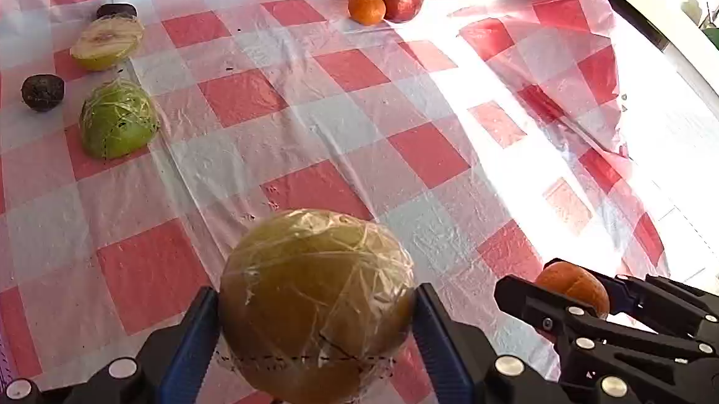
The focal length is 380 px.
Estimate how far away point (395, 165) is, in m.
0.285
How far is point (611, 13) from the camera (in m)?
0.286
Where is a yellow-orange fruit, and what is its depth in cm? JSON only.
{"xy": [565, 278], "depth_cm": 14.8}
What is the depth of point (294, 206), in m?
0.244
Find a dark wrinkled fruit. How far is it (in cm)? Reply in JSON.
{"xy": [42, 91], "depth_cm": 22.0}
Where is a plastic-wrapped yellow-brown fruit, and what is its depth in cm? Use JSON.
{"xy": [317, 300], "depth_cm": 9.4}
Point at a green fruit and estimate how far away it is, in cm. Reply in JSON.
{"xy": [118, 119], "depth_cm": 21.9}
